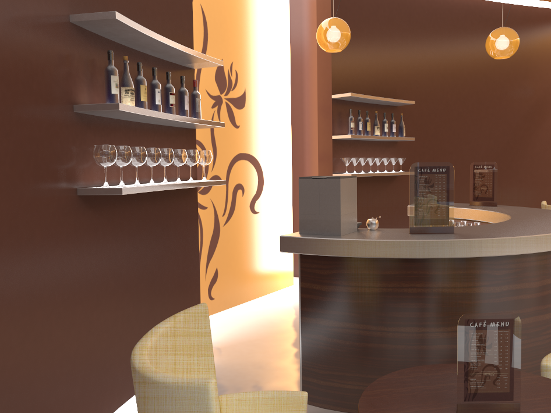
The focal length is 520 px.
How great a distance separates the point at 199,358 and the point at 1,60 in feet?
4.64

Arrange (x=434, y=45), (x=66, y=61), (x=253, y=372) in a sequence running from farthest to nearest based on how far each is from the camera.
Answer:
(x=434, y=45) → (x=253, y=372) → (x=66, y=61)

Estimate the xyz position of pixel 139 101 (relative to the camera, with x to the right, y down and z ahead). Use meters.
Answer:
(-0.79, -0.61, 3.01)

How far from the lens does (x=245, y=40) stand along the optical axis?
5.60 meters

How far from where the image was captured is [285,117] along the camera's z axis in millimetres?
6276

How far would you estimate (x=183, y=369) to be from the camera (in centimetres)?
175

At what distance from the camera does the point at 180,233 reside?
3.73 m

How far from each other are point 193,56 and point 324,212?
1384 millimetres

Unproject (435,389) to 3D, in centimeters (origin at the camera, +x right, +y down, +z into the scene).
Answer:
(59, 67, 190)

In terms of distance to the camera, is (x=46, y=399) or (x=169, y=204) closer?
(x=46, y=399)

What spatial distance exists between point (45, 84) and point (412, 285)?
2.11m

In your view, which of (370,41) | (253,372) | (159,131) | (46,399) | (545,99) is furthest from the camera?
(545,99)

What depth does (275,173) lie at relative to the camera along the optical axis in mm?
6151

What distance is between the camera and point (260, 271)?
5950 mm

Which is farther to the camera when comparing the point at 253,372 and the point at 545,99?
the point at 545,99

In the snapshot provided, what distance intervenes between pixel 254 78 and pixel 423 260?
11.7 ft

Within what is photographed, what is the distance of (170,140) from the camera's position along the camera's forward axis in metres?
3.59

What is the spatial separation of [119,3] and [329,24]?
76.2 inches

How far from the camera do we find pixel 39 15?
232 centimetres

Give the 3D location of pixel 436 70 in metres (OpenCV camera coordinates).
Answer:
(2.16, -1.82, 6.91)

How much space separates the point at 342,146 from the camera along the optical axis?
5.84 meters

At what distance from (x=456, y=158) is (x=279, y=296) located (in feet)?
10.7
